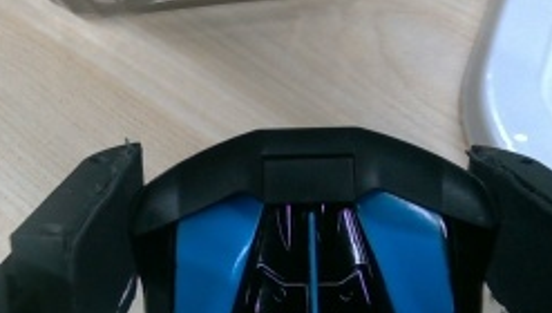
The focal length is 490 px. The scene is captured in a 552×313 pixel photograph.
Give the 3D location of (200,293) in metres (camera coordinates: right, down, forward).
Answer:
(-0.012, 0.022, 0.077)

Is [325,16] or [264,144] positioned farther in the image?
[325,16]

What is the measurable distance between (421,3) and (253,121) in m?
0.073

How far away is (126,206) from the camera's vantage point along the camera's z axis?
8.3 centimetres

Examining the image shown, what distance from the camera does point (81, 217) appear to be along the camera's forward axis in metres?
0.069

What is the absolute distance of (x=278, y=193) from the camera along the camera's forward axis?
0.078 metres

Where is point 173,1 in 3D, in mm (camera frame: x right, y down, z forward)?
(-37, -56, 173)

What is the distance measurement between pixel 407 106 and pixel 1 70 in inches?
5.68

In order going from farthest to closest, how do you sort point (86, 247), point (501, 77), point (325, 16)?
1. point (325, 16)
2. point (501, 77)
3. point (86, 247)

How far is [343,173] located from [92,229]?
0.127 ft

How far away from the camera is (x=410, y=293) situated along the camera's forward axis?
7.7cm

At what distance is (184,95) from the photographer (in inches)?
6.52

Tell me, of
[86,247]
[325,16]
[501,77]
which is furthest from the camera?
[325,16]

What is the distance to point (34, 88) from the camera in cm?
16.9

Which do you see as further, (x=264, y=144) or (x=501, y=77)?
(x=501, y=77)

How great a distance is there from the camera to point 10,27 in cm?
17.7

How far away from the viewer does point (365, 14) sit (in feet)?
0.560

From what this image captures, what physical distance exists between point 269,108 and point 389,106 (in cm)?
4.0

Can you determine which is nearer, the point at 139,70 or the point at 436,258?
the point at 436,258

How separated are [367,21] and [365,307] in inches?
4.61

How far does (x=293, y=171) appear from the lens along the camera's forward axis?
0.256 ft

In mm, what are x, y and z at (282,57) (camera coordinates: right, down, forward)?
(2, -35, 168)

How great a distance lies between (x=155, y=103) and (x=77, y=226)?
0.103m
